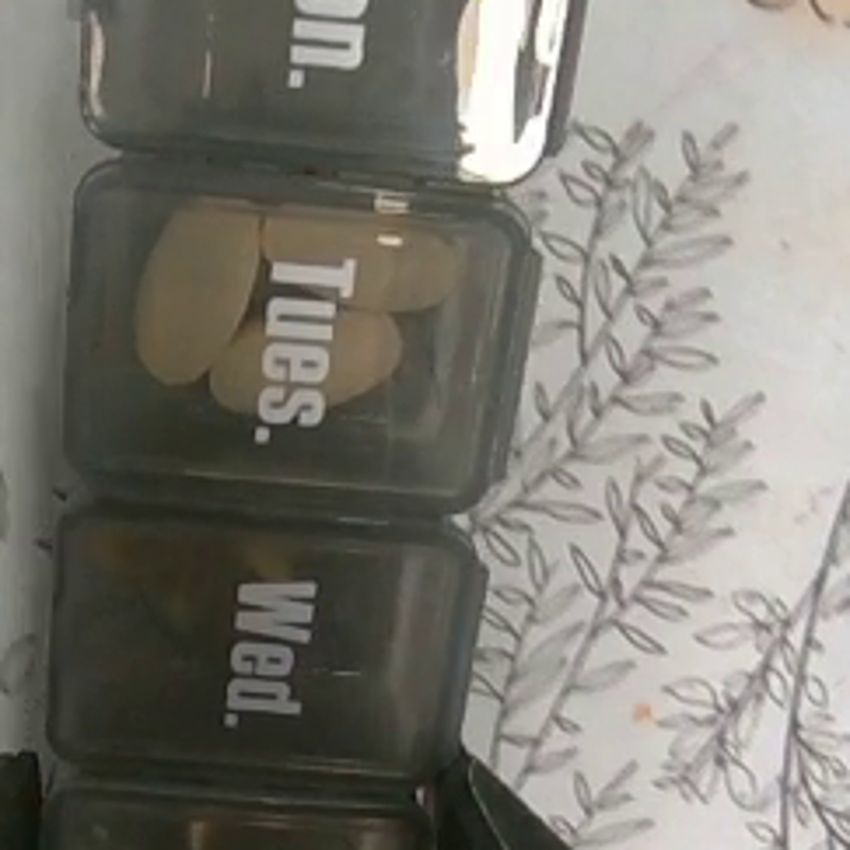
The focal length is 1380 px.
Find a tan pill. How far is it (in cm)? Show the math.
Pixel: (204, 260)
Edges: (165, 379), (222, 206)
Apparent size = sqrt((222 - 165)^2 + (379 - 206)^2) = 182 px
Actual size: about 1.5 cm
Depth = focal length * actual size / apparent size = 1380 * 1.5 / 182 = 11.4 cm
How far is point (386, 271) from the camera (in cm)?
11.5
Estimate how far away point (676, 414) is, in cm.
14.5
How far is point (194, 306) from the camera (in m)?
0.114
